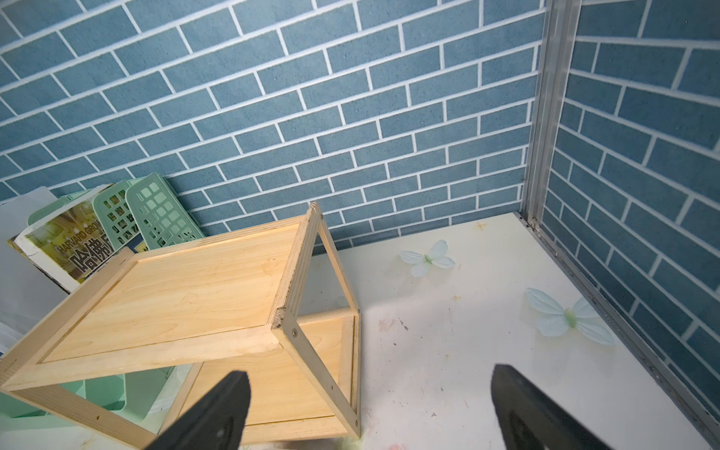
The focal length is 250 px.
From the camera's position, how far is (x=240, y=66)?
42.9cm

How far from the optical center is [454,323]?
0.416 metres

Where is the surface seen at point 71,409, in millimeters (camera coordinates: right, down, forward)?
(-325, 182, 280)

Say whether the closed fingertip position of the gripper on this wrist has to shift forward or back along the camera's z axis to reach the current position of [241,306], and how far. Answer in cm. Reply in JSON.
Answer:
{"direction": "forward", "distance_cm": 15.1}

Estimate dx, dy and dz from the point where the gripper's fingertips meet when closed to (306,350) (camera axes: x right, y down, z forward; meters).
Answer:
(-0.053, 0.049, 0.135)

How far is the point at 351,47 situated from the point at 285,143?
0.201m

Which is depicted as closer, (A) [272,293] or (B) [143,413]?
(A) [272,293]

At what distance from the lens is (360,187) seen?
1.843ft

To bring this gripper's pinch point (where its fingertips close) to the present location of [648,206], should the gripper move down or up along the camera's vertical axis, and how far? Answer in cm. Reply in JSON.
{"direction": "up", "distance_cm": 8.4}

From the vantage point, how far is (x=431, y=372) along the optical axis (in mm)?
366

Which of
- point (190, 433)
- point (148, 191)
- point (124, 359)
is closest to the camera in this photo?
point (190, 433)

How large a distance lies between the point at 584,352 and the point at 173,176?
779mm

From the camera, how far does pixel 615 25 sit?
329mm

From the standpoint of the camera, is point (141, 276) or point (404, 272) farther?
point (404, 272)

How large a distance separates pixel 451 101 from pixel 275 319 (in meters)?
0.458

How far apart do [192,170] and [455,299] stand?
0.581 metres

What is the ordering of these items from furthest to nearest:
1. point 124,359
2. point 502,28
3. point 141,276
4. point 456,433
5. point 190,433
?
point 502,28 → point 141,276 → point 456,433 → point 124,359 → point 190,433

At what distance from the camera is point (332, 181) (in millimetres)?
553

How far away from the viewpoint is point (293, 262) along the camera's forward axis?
0.812ft

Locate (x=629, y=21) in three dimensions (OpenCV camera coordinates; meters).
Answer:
(0.325, -0.244, 0.311)

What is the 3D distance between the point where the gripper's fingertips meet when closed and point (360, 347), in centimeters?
34.2

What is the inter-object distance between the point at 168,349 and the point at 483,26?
0.578m

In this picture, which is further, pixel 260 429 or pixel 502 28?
pixel 502 28

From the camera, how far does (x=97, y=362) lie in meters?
0.234

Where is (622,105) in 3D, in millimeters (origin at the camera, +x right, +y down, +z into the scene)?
(345, -160, 337)

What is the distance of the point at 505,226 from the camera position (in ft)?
1.810

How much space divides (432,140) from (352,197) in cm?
20.3
